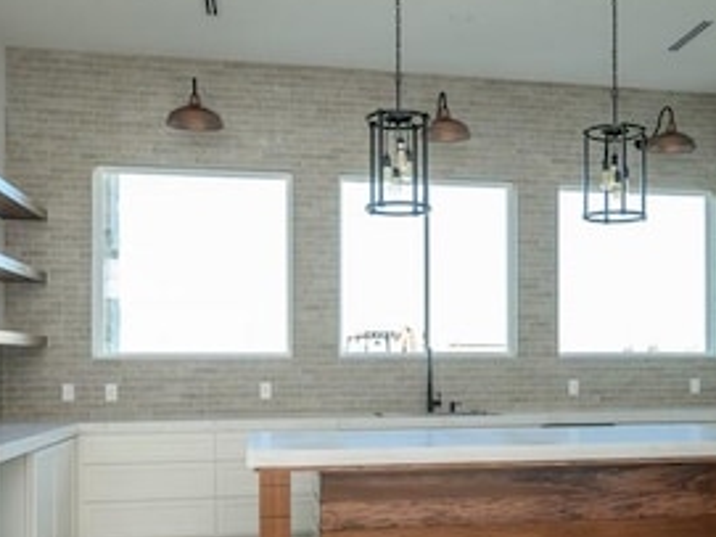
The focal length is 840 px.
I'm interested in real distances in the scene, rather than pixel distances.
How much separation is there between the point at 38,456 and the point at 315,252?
91.6 inches

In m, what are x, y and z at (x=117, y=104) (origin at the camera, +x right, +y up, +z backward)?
(-1.59, 1.08, -6.03)

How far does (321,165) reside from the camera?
6.11m

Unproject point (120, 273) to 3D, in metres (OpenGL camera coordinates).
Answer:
(-1.60, -0.06, -5.97)

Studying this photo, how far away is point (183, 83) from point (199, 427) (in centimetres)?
238

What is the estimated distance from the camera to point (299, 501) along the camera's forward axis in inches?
212

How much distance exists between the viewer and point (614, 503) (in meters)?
3.84

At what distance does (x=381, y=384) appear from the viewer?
5.98 meters

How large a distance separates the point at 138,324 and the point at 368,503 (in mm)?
2778

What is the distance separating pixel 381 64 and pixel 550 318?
2189 millimetres

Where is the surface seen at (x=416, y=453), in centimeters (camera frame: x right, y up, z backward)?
(25, -80, -351)

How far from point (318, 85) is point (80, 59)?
1.58m

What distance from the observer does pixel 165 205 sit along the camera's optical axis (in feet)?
19.9

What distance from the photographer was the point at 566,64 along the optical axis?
593cm

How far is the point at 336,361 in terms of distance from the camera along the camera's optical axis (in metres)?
5.97

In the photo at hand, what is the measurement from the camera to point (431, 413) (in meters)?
5.76

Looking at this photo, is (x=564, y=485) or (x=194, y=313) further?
(x=194, y=313)

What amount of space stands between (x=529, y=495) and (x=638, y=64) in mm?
3456

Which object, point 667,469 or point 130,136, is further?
point 130,136

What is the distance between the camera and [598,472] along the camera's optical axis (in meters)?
3.82

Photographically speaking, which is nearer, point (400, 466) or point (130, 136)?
point (400, 466)
